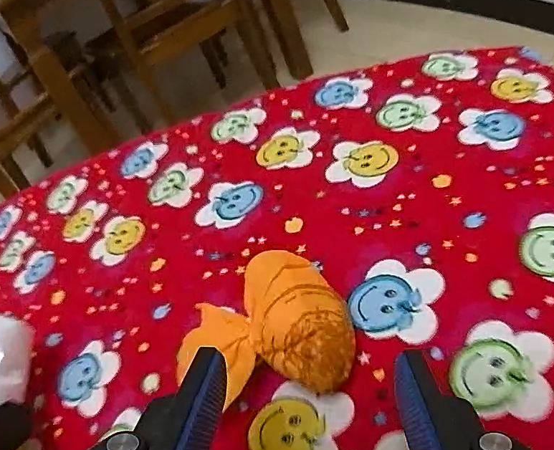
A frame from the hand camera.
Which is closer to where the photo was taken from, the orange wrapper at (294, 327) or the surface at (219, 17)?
The orange wrapper at (294, 327).
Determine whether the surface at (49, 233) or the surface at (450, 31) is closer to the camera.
The surface at (49, 233).
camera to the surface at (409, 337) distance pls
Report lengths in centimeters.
15.1 centimetres.
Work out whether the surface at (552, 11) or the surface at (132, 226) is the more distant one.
The surface at (552, 11).
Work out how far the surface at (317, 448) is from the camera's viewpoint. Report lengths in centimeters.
13.4 centimetres.
